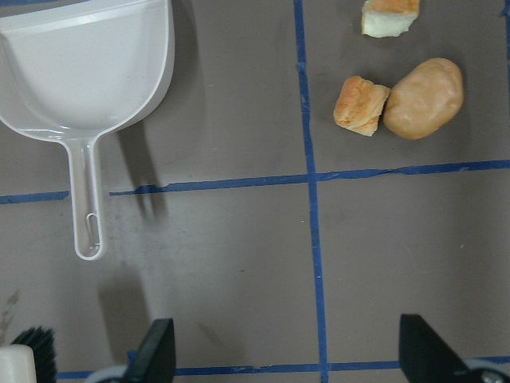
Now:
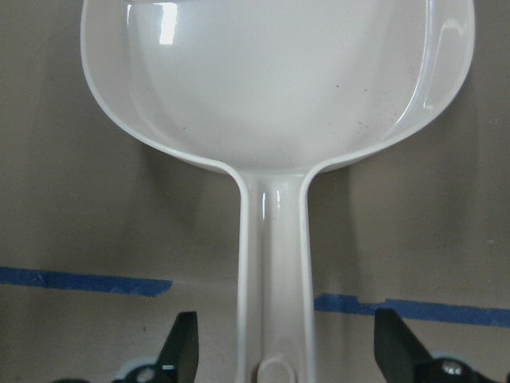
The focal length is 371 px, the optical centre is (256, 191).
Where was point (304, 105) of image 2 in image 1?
[114, 90]
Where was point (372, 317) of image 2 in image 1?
[163, 193]
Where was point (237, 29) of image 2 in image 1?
[70, 48]
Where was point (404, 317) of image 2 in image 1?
[178, 191]
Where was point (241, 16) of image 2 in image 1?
[70, 39]
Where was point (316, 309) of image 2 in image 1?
[137, 193]
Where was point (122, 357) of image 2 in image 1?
[55, 228]
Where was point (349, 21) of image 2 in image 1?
[130, 35]
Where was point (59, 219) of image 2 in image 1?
[6, 170]
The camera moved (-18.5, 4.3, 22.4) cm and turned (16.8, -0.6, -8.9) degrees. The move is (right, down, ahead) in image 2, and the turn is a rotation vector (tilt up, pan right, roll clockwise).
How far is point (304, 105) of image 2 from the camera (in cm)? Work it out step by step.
Same point in image 1: (114, 90)
Lens distortion: small
With the camera's turn undone = (114, 90) rotated by (-16.8, 0.6, 8.9) degrees = (133, 182)
Shift in x = 133 - 304 = -171 px
Pixels from centre = 133 - 256 = -123 px
Depth = (focal length * move right - pixels from centre * move ahead) / shift = (371 * (-18.5) - (-123) * 22.4) / (-171) = (-6863.5 - (-2755.2)) / (-171) = -4108.3 / (-171) = 24.0 cm
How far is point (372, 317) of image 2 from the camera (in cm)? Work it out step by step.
Same point in image 1: (163, 193)
Lens distortion: small
With the camera's turn undone = (163, 193) rotated by (-16.8, 0.6, 8.9) degrees = (156, 289)
Shift in x = 156 - 372 = -216 px
Pixels from centre = 156 - 256 = -100 px
Depth = (focal length * move right - pixels from centre * move ahead) / shift = (371 * (-18.5) - (-100) * 22.4) / (-216) = (-6863.5 - (-2240)) / (-216) = -4623.5 / (-216) = 21.4 cm
